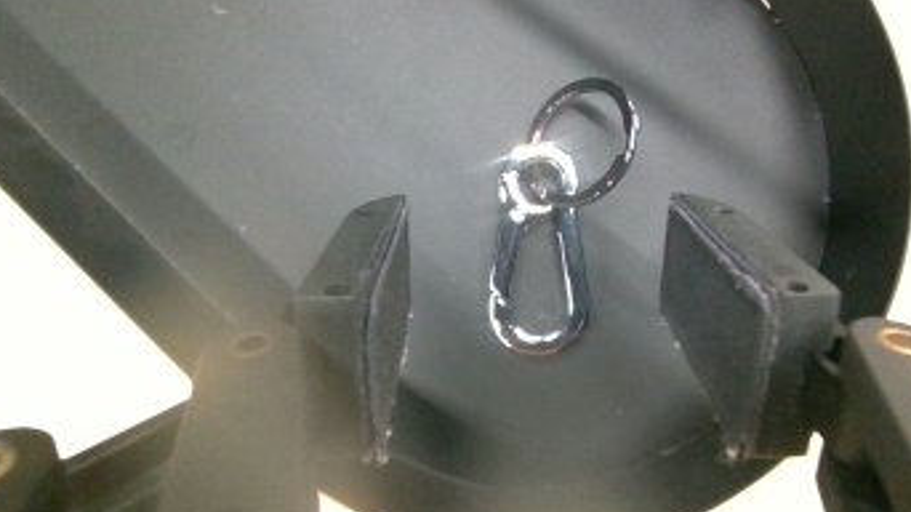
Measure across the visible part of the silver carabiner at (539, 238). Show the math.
Physical size ≈ 5.0 cm
Edges: (539, 145), (539, 353)
Size in pixels = 353 − 145 = 208 px
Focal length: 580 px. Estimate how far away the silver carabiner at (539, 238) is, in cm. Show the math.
Depth = focal length × physical size / size in pixels = 580 × 5.0 / 208 = 13.9 cm
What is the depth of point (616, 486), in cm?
12.9
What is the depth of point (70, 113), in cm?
15.3
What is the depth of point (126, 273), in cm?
13.3
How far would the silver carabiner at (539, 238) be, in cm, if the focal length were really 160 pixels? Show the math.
Depth = focal length × physical size / size in pixels = 160 × 5.0 / 208 = 3.8 cm
